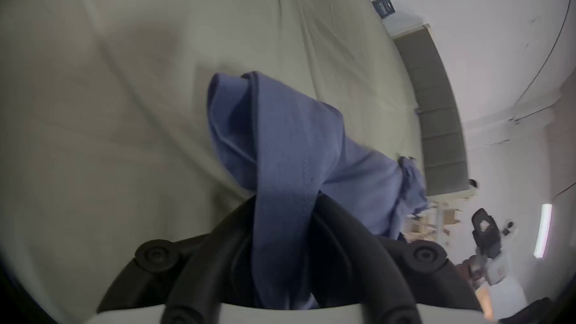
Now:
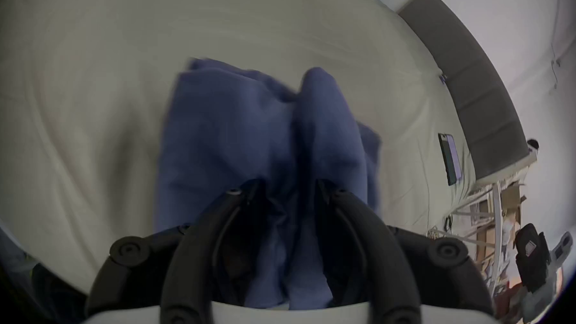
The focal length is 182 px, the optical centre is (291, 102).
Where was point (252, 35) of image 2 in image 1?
[360, 86]
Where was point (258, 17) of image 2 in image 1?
[359, 68]
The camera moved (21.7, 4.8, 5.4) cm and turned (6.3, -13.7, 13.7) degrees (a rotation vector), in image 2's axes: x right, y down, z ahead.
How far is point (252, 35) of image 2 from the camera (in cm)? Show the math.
Same point in image 1: (360, 86)
Lens distortion: small
With the camera's turn undone = (360, 86) rotated by (-6.3, 13.7, -13.7) degrees = (410, 82)
Parallax in x = 410 - 252 = 158 px
Pixels from centre = 410 - 291 = 119 px
Depth = (focal length * move right - pixels from centre * move ahead) / parallax = (182 * 21.7 - 119 * 5.4) / 158 = (3949.4 - 642.6) / 158 = 3306.8 / 158 = 20.9 cm
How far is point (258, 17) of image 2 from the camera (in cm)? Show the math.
Same point in image 1: (359, 68)
Lens distortion: too large to triangulate
Depth by eye ≈ 21.9 cm
